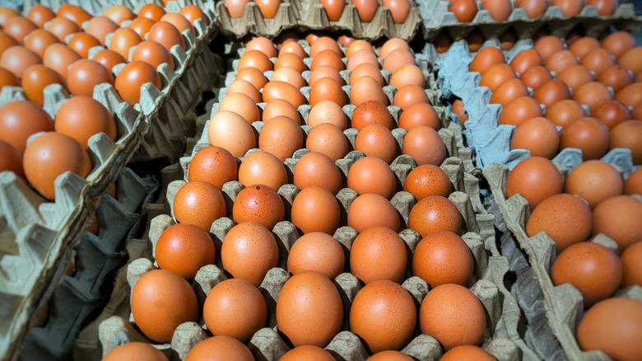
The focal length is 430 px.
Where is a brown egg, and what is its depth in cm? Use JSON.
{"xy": [309, 310], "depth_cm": 26.3}
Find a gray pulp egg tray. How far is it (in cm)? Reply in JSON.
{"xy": [490, 114], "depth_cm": 46.0}
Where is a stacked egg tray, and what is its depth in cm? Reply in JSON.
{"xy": [285, 237], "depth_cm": 32.3}
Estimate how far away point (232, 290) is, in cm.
27.0
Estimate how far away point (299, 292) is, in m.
0.266
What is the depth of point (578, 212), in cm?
30.7
